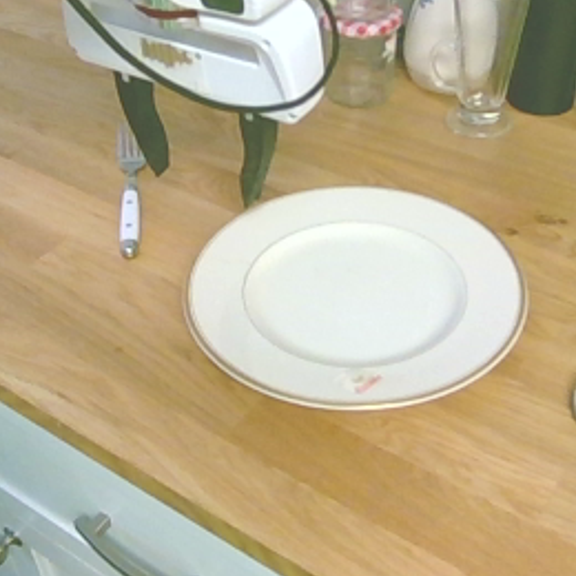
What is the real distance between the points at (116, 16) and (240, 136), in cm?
11.6
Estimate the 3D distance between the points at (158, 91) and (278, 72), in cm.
14.4
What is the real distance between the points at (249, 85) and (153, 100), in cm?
11.4
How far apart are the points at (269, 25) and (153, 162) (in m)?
0.200
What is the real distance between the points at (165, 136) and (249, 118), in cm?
10.8
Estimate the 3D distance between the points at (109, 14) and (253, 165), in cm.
14.2
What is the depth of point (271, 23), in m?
0.530
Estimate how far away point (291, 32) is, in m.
0.538
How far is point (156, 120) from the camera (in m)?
0.667
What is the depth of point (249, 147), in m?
0.622
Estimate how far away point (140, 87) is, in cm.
64.1
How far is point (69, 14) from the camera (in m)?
0.620
